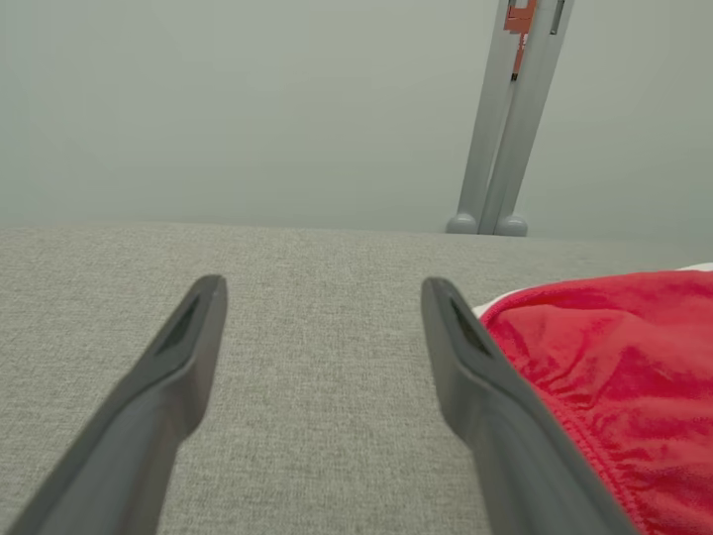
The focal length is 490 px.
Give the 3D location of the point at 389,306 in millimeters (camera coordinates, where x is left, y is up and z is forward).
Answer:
(-18, -21, 265)

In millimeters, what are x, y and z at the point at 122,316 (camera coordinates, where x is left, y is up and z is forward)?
(121, -25, 241)

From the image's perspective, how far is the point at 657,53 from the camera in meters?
0.563

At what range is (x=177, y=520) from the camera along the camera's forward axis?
15.7 centimetres

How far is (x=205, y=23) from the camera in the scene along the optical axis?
0.521 m

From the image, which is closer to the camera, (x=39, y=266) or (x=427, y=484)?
(x=427, y=484)

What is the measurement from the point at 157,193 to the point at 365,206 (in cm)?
28.2

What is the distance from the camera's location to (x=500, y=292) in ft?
0.940

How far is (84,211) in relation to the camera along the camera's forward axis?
0.639 meters

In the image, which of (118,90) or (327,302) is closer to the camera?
(327,302)

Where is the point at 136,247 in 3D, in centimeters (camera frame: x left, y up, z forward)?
(14.6, 1.4, 30.8)

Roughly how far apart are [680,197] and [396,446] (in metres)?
0.643

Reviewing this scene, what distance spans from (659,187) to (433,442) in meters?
0.610

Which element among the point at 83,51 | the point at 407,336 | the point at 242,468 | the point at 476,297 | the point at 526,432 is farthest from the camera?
the point at 83,51

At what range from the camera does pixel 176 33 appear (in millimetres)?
524

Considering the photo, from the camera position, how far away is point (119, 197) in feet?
2.072

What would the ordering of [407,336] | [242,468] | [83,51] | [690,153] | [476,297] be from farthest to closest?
1. [690,153]
2. [83,51]
3. [476,297]
4. [407,336]
5. [242,468]

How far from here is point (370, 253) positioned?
0.319 m

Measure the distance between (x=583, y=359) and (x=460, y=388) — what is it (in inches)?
4.26

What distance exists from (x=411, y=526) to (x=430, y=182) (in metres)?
0.523

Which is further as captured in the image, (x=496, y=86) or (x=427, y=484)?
(x=496, y=86)

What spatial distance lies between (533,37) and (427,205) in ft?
0.746

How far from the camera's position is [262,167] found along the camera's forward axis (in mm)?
619
